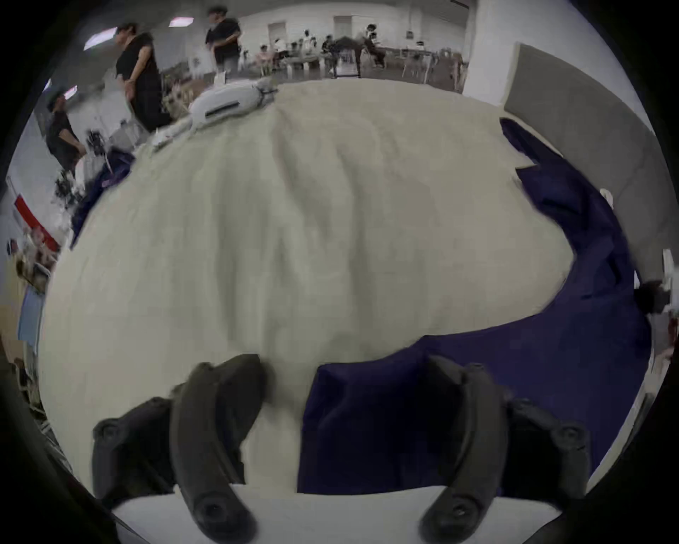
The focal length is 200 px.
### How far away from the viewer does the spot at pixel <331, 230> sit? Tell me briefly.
Roughly 14.3 centimetres from the viewpoint.

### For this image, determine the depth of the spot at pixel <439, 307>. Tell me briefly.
Estimated at 11.5 centimetres.

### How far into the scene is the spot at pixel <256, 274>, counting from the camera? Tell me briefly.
About 12.8 centimetres.

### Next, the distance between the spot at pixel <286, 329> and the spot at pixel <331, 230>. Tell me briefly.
approx 7.6 centimetres

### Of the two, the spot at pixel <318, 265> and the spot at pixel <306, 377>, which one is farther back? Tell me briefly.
That's the spot at pixel <318, 265>.

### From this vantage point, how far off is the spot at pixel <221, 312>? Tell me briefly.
The depth is 11.6 centimetres.

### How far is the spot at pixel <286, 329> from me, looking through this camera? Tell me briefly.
Estimated at 11.2 centimetres.

